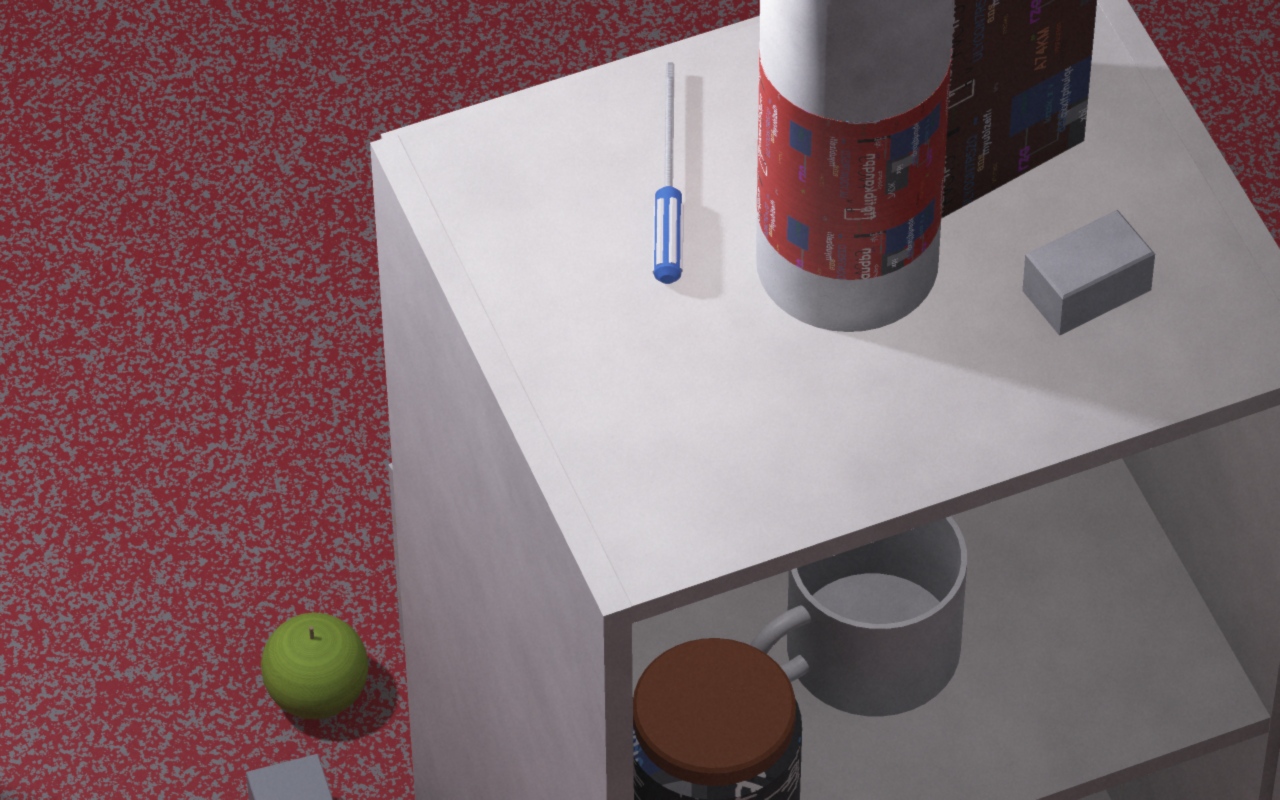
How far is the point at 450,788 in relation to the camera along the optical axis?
306.3 centimetres

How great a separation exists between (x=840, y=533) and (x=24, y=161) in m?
1.05

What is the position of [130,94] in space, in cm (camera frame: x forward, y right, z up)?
(351.8, -32.3, 19.3)

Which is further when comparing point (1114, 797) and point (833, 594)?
point (1114, 797)

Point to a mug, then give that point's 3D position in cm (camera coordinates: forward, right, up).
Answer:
(877, 621), at (289.3, 12.4, -11.5)

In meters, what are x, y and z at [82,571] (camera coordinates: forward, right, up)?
(3.294, -0.331, -0.102)

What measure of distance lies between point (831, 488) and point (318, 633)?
67.3 centimetres

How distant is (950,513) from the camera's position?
259.4cm

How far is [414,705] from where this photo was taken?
3.09 m

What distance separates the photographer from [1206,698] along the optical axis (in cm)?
286.7

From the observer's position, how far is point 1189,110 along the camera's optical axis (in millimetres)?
2726

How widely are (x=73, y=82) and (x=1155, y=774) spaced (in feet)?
2.90

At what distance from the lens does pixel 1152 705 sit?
2.87 meters

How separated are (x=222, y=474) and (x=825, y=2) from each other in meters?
0.96

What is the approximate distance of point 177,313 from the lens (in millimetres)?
3411

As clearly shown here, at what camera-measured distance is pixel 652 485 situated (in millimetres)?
2590

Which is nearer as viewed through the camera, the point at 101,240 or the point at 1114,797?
the point at 1114,797

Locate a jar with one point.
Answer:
[716,725]

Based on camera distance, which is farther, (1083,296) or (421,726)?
(421,726)
